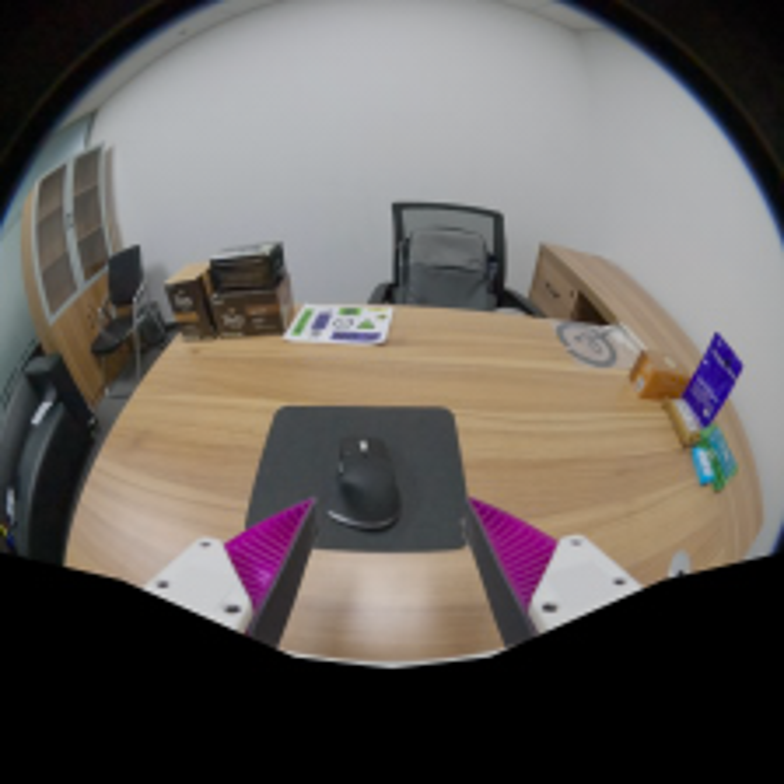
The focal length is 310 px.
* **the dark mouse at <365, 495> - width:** 6 cm
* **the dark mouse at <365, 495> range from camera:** 30 cm
